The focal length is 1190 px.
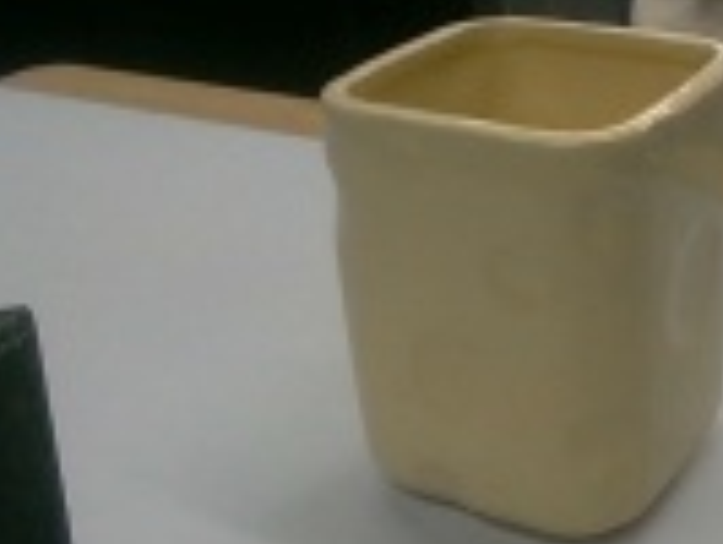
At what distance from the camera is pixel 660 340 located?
271mm

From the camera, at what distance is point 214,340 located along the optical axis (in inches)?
16.26

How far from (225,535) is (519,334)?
10.1 cm

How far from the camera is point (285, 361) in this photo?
0.394 m

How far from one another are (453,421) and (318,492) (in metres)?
0.054

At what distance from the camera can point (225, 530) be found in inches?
12.38

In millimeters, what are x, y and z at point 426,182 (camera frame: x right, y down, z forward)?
(15, -19, 265)

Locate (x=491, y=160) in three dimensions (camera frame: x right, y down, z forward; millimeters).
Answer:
(28, -23, 252)

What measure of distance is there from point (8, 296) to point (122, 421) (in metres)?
0.115

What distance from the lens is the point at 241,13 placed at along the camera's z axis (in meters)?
1.593

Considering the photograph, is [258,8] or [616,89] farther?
[258,8]

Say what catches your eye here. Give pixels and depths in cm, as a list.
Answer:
- cream cup [546, 269]: 25.6 cm

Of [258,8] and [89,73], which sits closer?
[89,73]

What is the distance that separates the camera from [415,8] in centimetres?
163.1

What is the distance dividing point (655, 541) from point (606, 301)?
70 mm

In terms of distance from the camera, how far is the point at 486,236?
26.1 cm

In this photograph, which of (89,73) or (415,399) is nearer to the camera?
(415,399)

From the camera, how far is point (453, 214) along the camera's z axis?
0.263 meters
